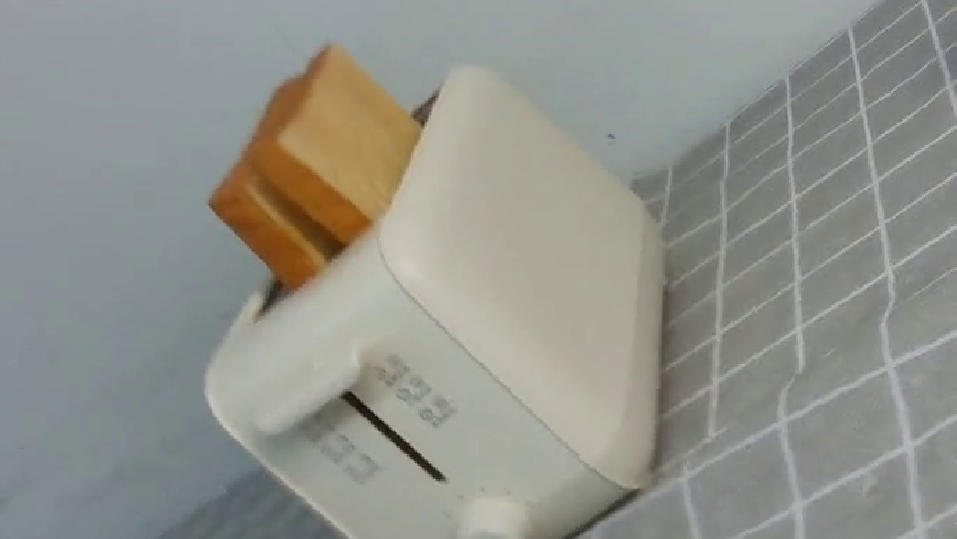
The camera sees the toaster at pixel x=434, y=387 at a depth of 50 cm.
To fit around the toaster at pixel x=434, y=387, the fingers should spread 16 cm.
